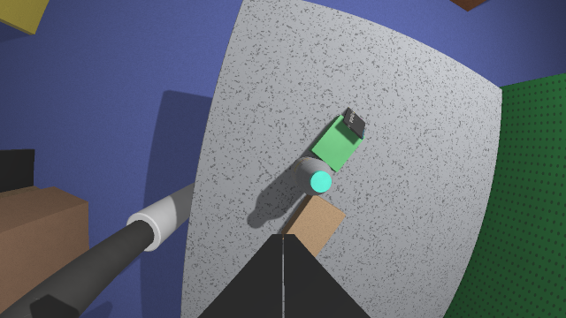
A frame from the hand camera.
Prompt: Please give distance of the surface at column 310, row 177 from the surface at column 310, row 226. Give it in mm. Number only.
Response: 144

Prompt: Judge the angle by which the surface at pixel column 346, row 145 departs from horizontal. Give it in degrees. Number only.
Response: 0

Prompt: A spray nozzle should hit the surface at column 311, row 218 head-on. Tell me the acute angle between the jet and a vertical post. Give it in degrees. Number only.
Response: 0

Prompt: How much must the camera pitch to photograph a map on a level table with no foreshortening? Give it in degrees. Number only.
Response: 5

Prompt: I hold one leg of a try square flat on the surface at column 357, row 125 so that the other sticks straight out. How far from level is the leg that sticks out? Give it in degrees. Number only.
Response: 39

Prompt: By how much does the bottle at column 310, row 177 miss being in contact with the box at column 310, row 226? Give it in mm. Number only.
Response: 11

